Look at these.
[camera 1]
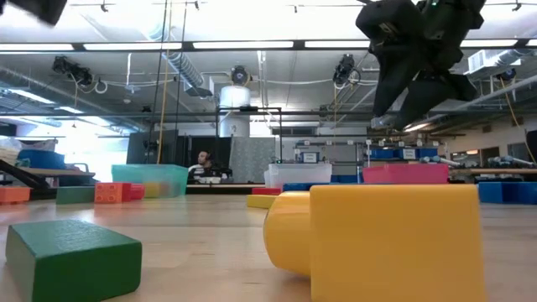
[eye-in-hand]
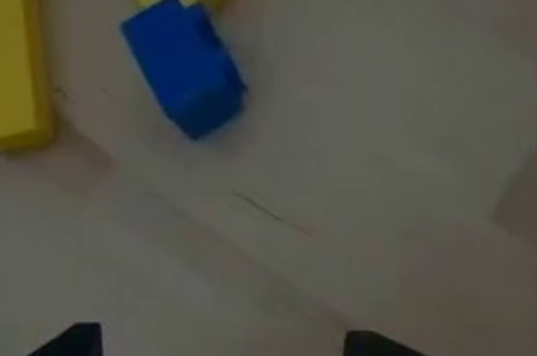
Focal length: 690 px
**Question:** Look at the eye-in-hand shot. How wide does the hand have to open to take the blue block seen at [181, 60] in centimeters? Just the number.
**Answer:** 2.3

